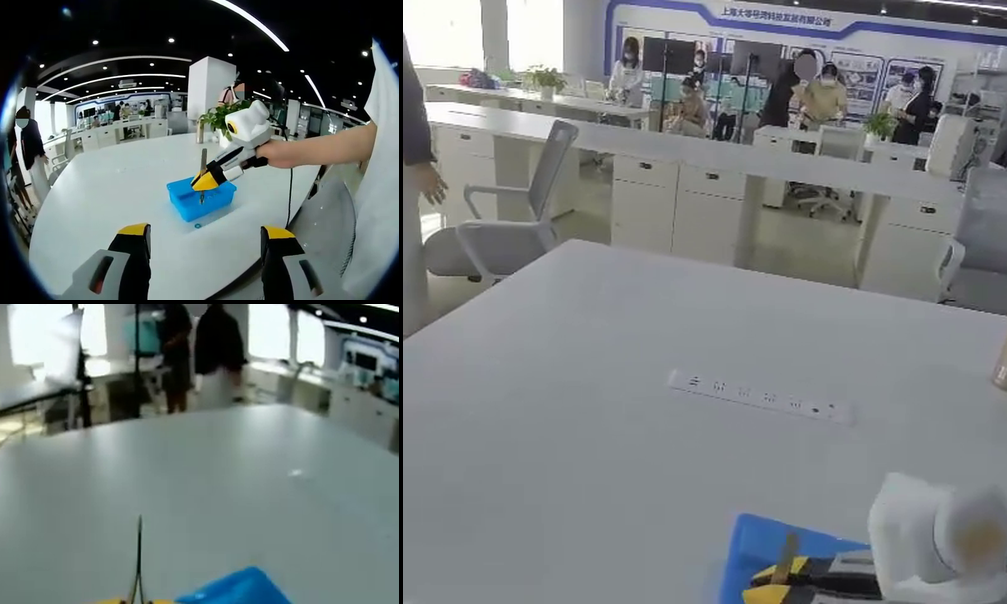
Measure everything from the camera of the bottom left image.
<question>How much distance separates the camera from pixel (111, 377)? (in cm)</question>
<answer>187.0 cm</answer>
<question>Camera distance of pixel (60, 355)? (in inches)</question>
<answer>28.5 in</answer>
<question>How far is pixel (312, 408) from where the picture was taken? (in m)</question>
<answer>2.999 m</answer>
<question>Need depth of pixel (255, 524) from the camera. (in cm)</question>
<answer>35.5 cm</answer>
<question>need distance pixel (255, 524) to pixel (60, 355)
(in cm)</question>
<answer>79.8 cm</answer>
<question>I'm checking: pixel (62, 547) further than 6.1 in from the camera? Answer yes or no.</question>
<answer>yes</answer>
